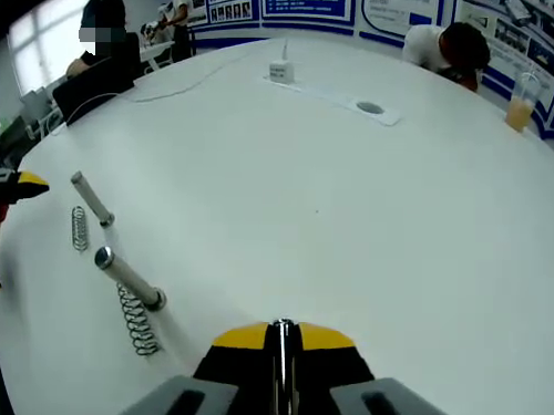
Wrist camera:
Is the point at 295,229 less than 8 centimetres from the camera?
no
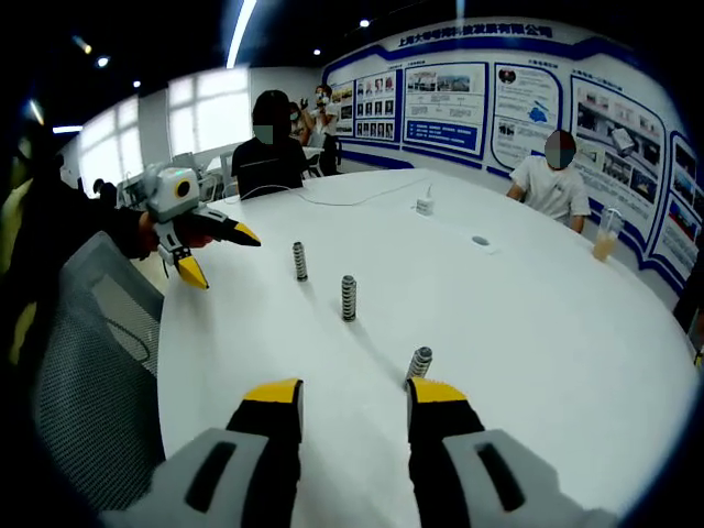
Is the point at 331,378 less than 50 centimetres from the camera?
yes
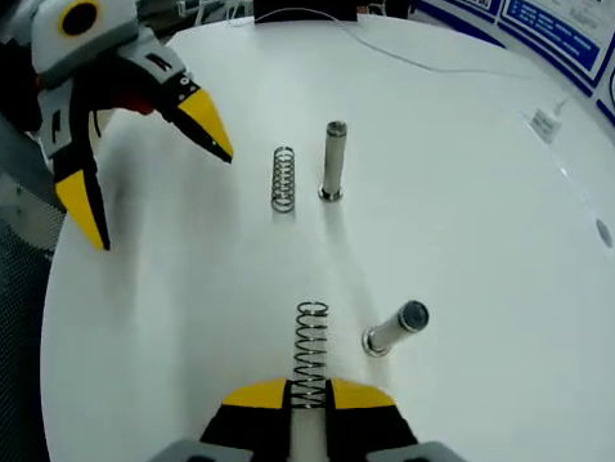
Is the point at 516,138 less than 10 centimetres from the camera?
no
